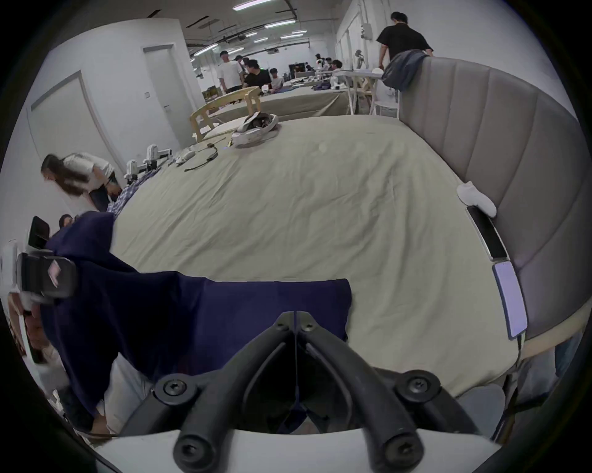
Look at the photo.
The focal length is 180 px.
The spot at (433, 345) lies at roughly 6.7 inches from the camera.
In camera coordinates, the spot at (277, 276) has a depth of 11.5 inches.
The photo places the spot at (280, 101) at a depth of 61.4 inches.
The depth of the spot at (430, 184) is 14.3 inches.
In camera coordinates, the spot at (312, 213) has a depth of 14.4 inches.
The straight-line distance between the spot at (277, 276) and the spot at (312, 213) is 6.1 inches.
